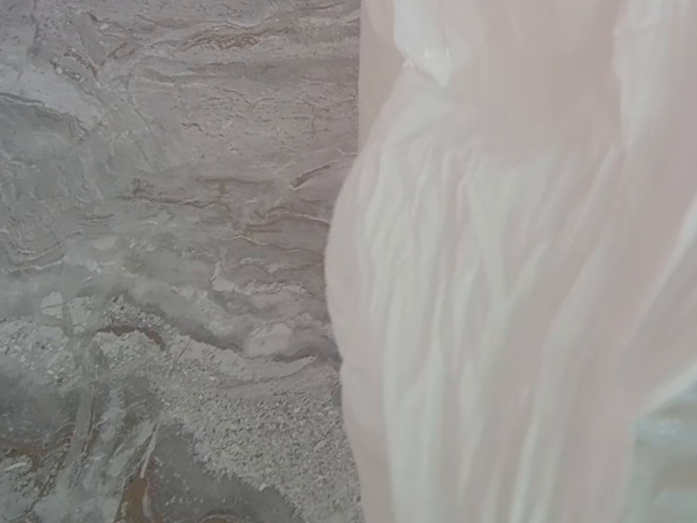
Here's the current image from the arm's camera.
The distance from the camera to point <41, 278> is 36.7 centimetres.
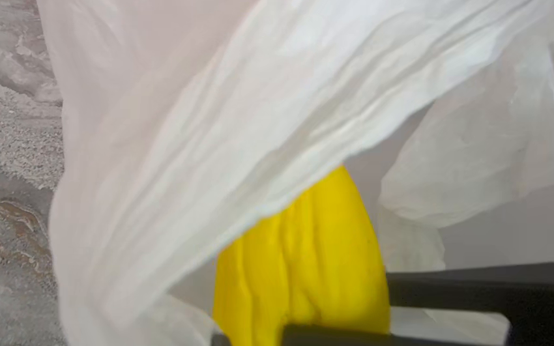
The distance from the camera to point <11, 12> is 30.0 centimetres.
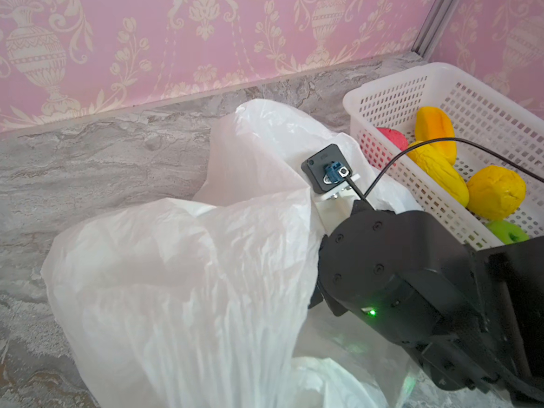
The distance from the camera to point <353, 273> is 18.9 centimetres.
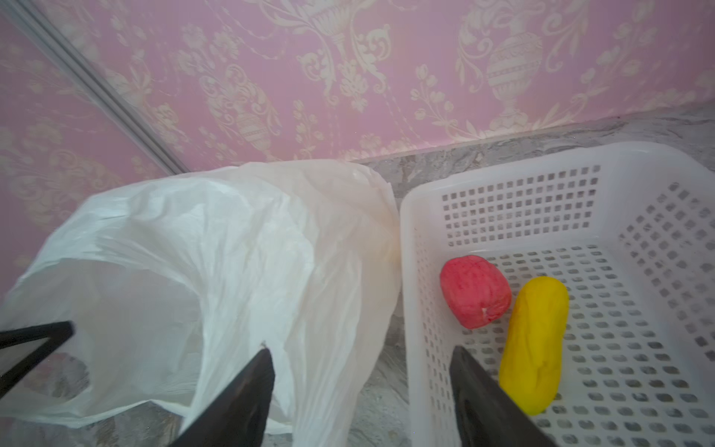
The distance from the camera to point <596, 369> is 23.7 centimetres.
